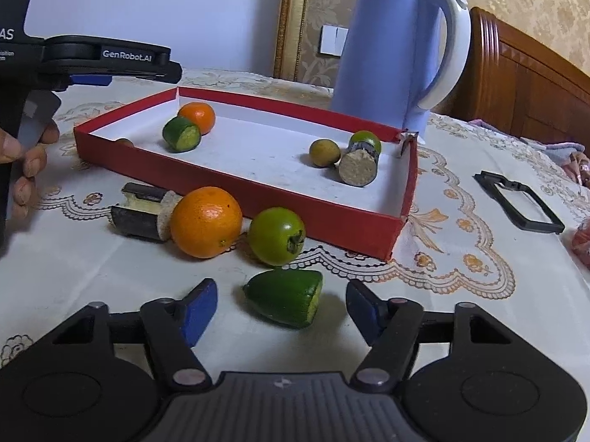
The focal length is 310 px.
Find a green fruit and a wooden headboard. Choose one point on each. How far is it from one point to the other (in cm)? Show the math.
Green fruit: pixel (286, 296), depth ≈ 14.4 cm
Wooden headboard: pixel (516, 85), depth ≈ 81.1 cm
Offset in the image plane ≈ 96.3 cm
Depth offset = 81.1 − 14.4 = 66.7 cm
Total distance = √(offset in the image plane² + depth offset²) = √(96.3² + 66.7²) = 117.1 cm
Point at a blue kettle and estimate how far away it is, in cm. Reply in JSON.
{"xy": [390, 80], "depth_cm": 35.7}
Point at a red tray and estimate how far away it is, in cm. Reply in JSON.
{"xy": [254, 153], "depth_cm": 31.6}
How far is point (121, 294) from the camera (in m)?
0.16
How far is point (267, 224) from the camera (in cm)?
18.0
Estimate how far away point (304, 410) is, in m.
0.05
